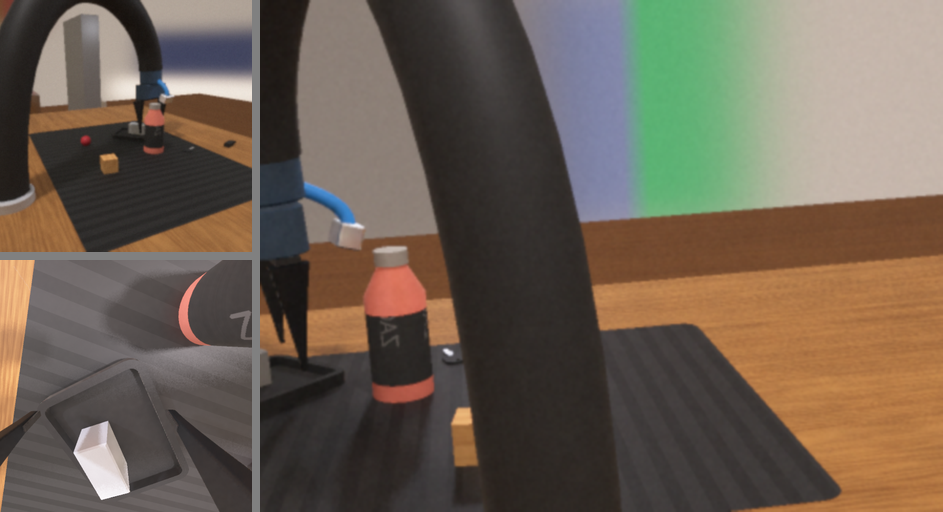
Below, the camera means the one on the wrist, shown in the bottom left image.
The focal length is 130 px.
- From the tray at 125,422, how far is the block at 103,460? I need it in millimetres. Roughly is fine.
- 43mm
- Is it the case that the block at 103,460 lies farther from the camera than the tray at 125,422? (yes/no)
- No
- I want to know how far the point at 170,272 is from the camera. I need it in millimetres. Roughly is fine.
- 106mm
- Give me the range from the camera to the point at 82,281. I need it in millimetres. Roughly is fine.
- 102mm
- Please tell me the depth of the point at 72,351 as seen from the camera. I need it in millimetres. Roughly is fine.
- 118mm
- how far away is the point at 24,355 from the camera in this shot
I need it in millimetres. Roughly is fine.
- 115mm
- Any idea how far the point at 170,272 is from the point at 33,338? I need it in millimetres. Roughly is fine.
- 124mm
